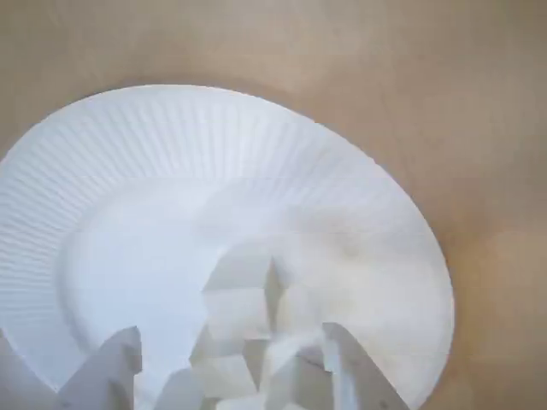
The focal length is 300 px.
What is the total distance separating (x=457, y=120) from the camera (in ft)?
0.295

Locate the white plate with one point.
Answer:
[129, 154]

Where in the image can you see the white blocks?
(240, 299)

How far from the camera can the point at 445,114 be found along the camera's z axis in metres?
0.090

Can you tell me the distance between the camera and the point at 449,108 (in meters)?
0.089
